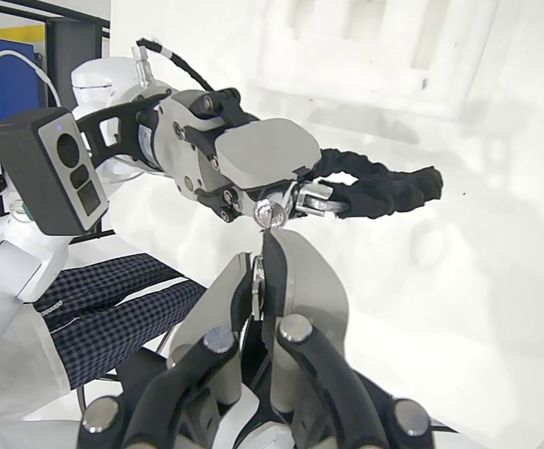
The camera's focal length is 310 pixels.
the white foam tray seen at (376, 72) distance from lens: 407 mm.
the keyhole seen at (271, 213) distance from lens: 159 mm.
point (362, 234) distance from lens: 487 mm.
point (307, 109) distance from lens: 500 mm.
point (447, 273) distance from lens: 430 mm.
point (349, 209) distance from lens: 180 mm.
